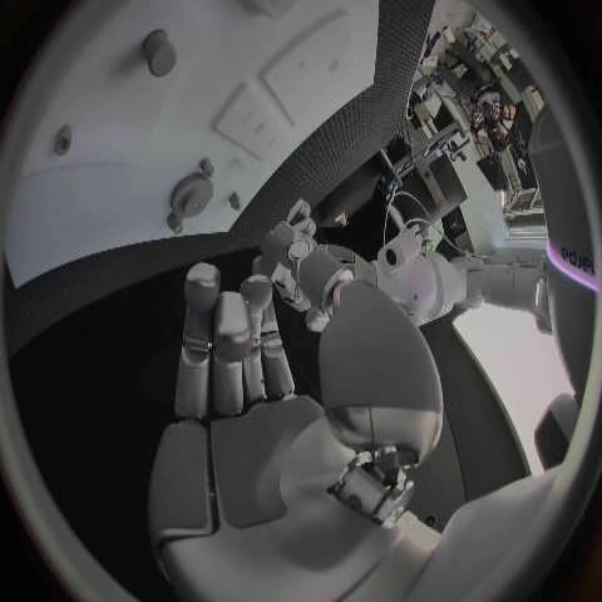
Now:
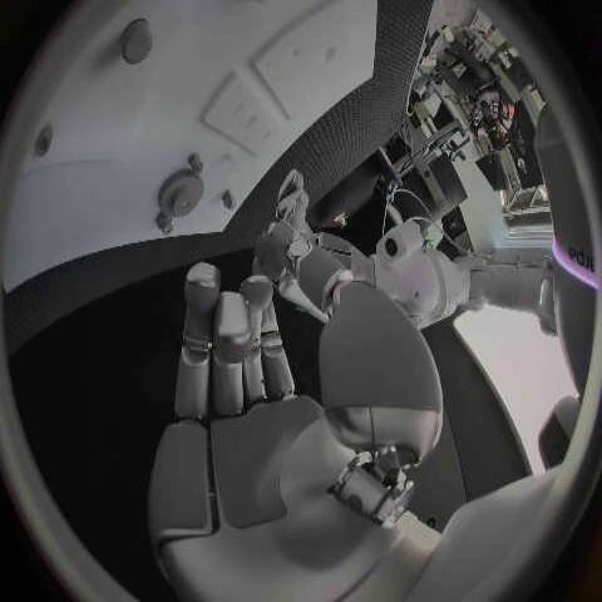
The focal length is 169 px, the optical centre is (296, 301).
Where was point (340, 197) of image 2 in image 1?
[341, 197]
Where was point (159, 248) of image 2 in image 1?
[168, 248]
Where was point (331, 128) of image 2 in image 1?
[333, 131]
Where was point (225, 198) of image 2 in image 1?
[232, 200]
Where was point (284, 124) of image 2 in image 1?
[289, 131]
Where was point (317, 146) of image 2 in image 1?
[320, 149]
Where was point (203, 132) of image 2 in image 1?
[215, 138]
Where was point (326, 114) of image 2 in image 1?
[329, 120]
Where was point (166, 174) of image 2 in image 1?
[178, 178]
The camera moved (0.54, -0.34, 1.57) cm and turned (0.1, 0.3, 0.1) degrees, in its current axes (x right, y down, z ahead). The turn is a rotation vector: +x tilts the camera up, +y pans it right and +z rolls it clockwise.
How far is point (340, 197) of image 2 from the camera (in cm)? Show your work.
Same point in image 1: (341, 197)
Lens distortion: too large to triangulate
Depth: about 122.6 cm
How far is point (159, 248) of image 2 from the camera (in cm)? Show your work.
Same point in image 1: (168, 248)
Lens distortion: too large to triangulate
Depth: about 22.6 cm
